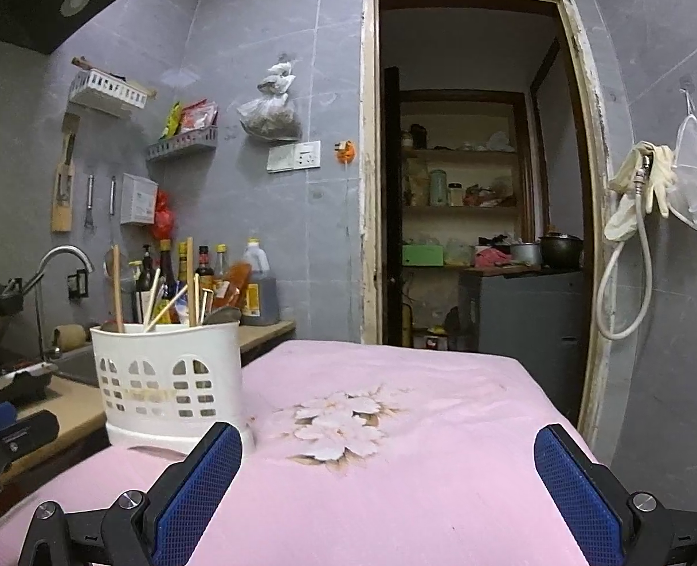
- estimated depth of the spot at pixel [315, 297]: 103.9 cm
- estimated depth of the spot at pixel [361, 283]: 101.0 cm
- estimated depth of the spot at pixel [278, 372]: 55.1 cm
- estimated depth of the spot at pixel [521, 255]: 147.1 cm
